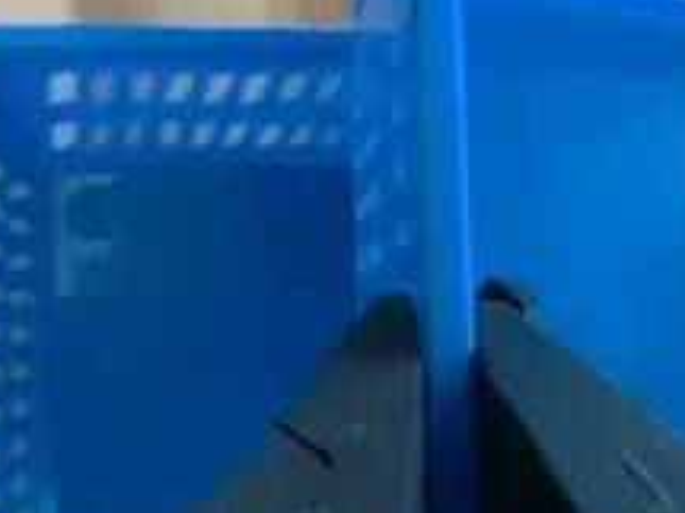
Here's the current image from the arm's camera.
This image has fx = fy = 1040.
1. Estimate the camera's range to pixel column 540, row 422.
About 0.077 m.
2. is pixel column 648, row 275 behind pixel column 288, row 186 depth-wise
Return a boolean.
False
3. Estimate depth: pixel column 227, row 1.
About 0.230 m.
